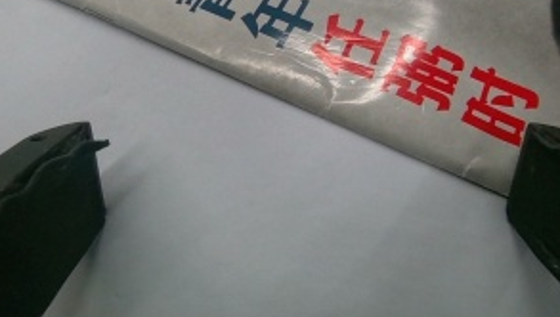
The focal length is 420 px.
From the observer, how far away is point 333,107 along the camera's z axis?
0.340 ft

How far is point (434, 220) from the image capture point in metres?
0.095

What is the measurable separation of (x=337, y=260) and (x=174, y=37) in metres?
0.072

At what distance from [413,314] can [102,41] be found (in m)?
0.103

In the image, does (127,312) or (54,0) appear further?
(54,0)

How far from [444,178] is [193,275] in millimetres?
62

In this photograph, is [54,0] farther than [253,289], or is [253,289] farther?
[54,0]

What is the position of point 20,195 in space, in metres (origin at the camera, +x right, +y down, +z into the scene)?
(-0.039, 0.006, 0.062)

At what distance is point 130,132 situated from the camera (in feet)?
0.336

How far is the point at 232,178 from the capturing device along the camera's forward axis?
0.098m

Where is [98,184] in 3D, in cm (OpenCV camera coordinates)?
(-3.7, 0.5, 8.5)

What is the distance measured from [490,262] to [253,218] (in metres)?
0.053

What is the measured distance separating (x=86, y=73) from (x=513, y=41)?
11.5cm

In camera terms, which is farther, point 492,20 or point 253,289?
point 492,20

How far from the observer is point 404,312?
88 millimetres

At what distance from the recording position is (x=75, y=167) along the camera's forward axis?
0.076m

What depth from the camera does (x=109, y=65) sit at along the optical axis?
0.109 metres

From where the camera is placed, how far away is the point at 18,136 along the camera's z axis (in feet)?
0.334

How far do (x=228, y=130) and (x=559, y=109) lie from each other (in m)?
0.080

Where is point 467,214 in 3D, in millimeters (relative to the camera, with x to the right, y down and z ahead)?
(43, 13, 96)

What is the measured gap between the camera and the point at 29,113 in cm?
10.4
